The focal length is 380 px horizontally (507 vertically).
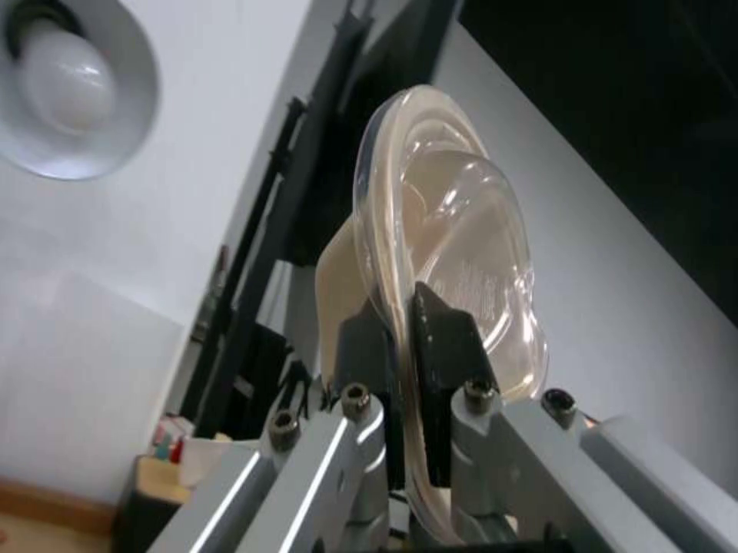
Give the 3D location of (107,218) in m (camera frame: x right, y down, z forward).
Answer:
(-0.369, -0.065, 0.526)

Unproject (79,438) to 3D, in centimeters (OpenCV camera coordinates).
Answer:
(-38.4, 15.9, 49.4)

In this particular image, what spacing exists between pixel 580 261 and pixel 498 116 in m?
1.287

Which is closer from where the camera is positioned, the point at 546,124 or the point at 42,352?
the point at 42,352

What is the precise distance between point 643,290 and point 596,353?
80.0 centimetres

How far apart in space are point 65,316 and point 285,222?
39.4 centimetres

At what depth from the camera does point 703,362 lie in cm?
391.1

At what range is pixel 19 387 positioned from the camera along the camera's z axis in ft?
1.564

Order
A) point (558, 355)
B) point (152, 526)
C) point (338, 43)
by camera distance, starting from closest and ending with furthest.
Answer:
1. point (152, 526)
2. point (338, 43)
3. point (558, 355)

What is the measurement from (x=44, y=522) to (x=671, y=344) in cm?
491.1

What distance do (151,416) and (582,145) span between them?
401.2 centimetres

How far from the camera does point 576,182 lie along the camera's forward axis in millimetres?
3458

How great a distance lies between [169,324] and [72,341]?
0.384 feet

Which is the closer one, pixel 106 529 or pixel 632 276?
pixel 106 529

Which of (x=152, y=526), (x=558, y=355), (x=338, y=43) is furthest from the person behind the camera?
(x=558, y=355)

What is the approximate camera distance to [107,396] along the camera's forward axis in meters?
0.503

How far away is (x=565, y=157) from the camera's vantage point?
3.424m

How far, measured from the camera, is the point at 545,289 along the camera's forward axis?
10.737 ft

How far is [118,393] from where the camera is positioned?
508mm

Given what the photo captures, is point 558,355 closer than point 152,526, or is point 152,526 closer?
point 152,526

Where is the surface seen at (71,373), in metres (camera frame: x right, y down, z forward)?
(-0.391, 0.093, 0.488)

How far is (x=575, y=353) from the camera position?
11.132ft

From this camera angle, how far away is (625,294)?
363.0 centimetres
